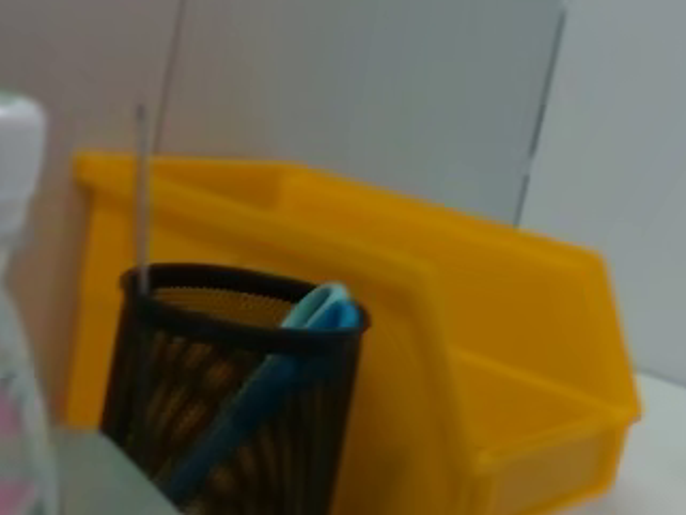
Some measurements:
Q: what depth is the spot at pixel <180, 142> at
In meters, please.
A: 0.607 metres.
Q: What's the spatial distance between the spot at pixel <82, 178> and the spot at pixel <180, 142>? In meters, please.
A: 0.066 metres.
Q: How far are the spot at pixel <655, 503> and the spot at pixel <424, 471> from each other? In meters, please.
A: 0.222 metres.
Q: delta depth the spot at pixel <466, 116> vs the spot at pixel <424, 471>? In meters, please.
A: 0.376 metres.
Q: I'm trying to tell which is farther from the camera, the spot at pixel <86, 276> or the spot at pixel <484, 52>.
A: The spot at pixel <484, 52>.
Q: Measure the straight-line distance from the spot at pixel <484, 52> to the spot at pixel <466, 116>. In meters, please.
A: 0.043 metres.
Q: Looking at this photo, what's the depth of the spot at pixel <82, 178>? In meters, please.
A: 0.554 metres.
